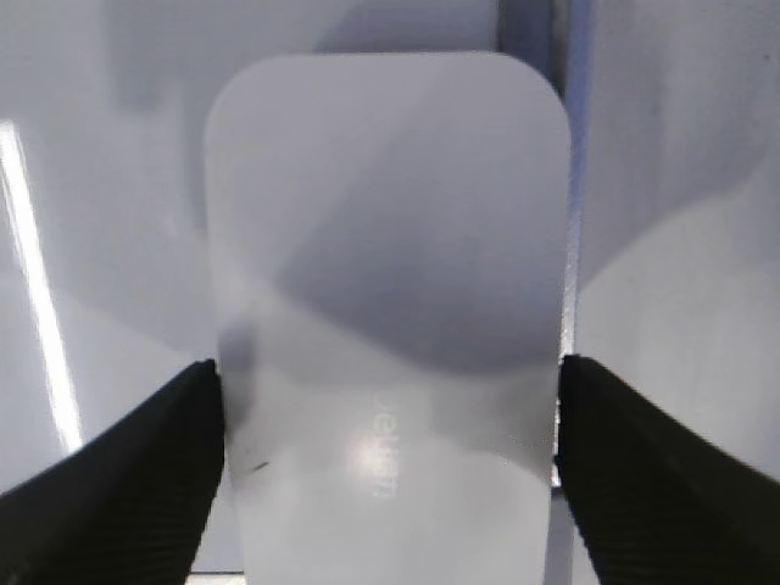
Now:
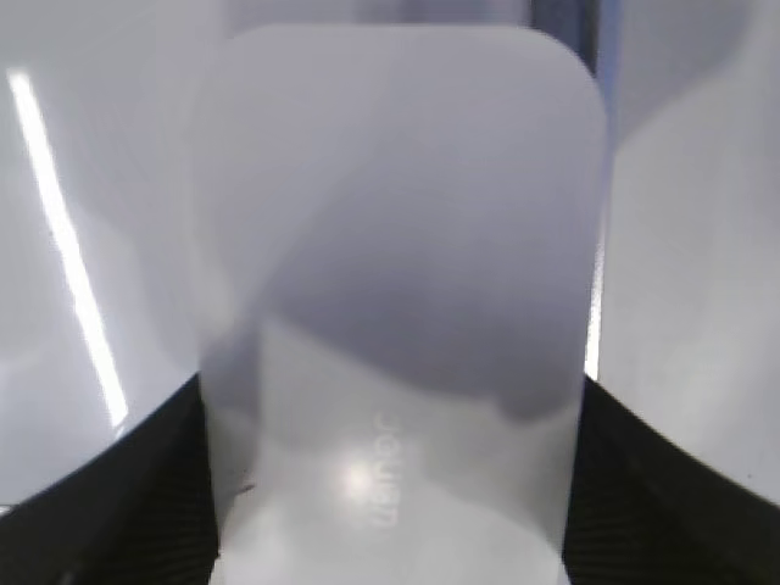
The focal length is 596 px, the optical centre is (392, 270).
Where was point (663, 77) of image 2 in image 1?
[633, 86]
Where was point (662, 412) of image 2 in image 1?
hidden
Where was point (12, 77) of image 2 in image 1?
out of view
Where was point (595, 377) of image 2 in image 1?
hidden
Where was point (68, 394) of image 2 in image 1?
out of view
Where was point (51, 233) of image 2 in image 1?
out of view
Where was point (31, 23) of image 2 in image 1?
out of view
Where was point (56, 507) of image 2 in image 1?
on the gripper
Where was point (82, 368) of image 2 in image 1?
out of view
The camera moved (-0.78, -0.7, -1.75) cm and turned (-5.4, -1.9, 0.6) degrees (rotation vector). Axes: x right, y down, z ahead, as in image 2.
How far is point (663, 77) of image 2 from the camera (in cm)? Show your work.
Same point in image 1: (633, 86)
Lens distortion: small
With the camera's turn undone = (633, 86) rotated by (5.4, 1.9, -0.6) degrees = (663, 16)
Disparity in y = 16 - 77 = -61 px
Pixels from centre = 16 - 270 = -254 px
Depth = (focal length · move down - pixels from centre · move ahead) / disparity = (596 · (-0.7) - (-254) · (-1.75)) / (-61) = (-417.2 - 444.5) / (-61) = -861.7 / (-61) = 14.1 cm
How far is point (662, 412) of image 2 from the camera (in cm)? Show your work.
Same point in image 1: hidden, so can't triangulate
Estimated depth ≈ 18.1 cm
